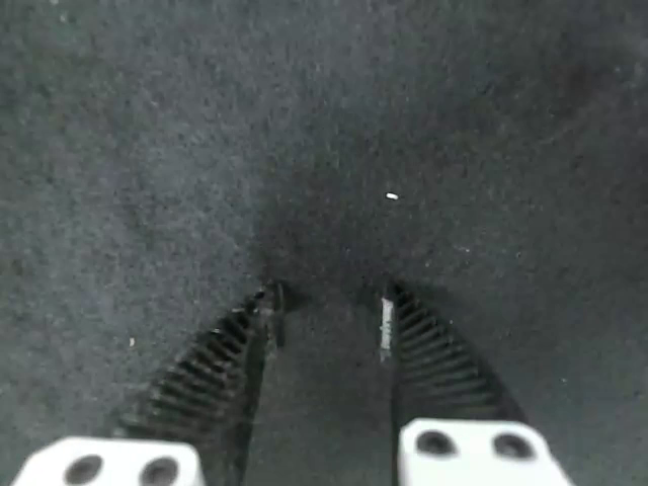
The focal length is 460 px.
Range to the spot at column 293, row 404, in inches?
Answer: 5.3 in.
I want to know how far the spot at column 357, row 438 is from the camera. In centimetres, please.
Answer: Maybe 14.0 cm.
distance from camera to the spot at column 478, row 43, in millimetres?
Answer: 99 mm, roughly.
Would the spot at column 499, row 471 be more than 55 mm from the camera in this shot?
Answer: yes
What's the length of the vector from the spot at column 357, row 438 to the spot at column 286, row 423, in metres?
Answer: Best guess: 0.023 m.
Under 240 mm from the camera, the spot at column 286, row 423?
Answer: yes
